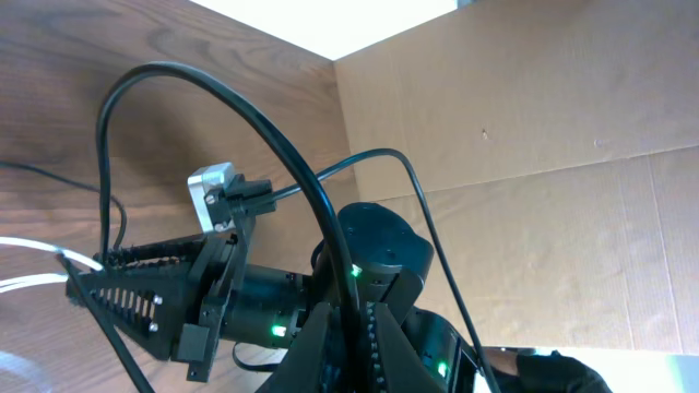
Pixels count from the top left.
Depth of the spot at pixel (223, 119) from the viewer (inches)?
24.2 in
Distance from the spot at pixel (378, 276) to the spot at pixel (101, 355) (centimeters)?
37.8 cm
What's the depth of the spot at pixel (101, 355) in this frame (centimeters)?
39.9 cm
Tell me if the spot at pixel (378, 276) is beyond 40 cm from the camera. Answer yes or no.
No
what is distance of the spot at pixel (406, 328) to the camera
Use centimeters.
27.6 cm
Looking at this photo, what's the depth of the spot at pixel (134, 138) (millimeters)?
472 mm
